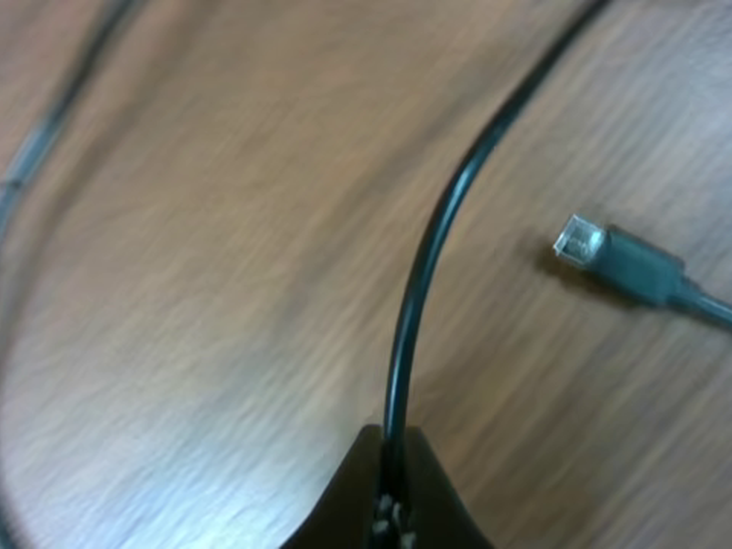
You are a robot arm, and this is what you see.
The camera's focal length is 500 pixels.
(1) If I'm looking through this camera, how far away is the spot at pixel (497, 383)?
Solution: 0.099 metres.
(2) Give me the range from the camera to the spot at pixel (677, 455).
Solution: 0.091 metres.
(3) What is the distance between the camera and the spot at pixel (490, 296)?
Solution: 0.100 metres.
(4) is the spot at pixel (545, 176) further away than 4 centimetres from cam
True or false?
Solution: True.
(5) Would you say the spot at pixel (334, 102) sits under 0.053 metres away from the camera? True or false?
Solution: False.
